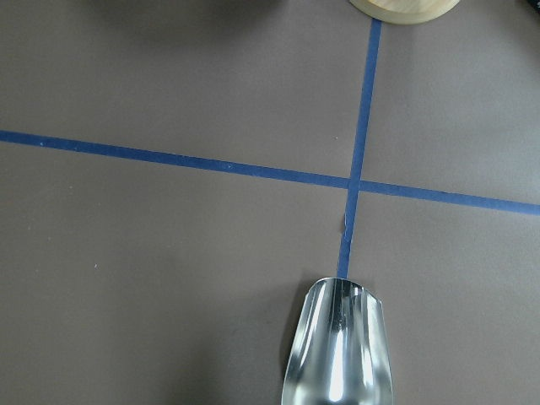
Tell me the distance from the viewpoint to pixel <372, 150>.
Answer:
37.1 cm
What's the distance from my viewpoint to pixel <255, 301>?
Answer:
36.4 cm
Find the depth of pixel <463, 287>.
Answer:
37.7 cm
